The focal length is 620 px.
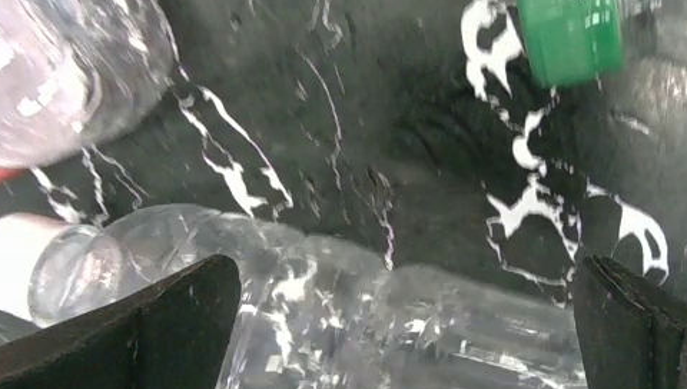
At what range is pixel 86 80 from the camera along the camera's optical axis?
0.495ft

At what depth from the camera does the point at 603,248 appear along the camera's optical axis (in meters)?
0.181

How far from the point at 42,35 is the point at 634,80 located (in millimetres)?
142

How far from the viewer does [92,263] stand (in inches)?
7.65

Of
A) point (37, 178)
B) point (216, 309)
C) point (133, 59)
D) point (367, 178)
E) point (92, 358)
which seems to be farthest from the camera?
point (37, 178)

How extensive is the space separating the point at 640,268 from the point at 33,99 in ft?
0.551

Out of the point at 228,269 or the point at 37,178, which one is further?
the point at 37,178

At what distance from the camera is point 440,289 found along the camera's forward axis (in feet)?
0.655

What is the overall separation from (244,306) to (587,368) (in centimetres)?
11.2

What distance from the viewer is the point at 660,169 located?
0.166 m

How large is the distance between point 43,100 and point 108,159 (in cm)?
6.8

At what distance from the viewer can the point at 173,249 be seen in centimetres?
20.4

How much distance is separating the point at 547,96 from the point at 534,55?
0.164 feet

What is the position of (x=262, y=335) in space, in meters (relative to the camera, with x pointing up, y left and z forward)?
(-0.046, 0.025, 0.207)

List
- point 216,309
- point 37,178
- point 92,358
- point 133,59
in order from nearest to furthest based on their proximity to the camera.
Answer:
1. point 92,358
2. point 216,309
3. point 133,59
4. point 37,178

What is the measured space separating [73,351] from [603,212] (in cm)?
14.3

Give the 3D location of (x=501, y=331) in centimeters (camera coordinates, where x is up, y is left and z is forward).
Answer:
(-4.5, -5.2, 19.6)

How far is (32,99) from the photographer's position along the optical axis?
14.7 centimetres

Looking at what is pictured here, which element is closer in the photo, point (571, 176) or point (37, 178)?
point (571, 176)

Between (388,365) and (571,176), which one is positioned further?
(388,365)

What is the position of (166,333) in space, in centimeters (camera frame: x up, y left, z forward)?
(-2.5, 3.0, 11.4)

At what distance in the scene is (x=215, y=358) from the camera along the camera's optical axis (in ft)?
0.460

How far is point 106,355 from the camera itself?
0.310 feet
